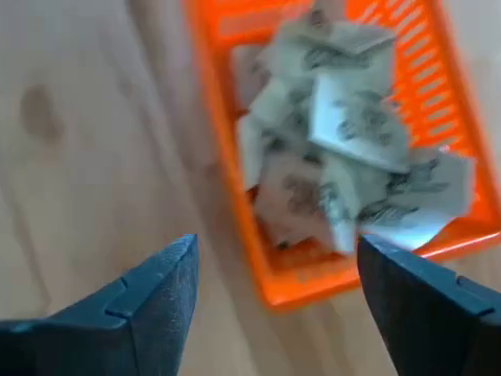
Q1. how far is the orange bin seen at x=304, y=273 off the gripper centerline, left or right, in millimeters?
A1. Right: 14 millimeters

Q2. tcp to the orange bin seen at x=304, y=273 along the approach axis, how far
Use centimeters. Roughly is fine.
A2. About 3 centimeters

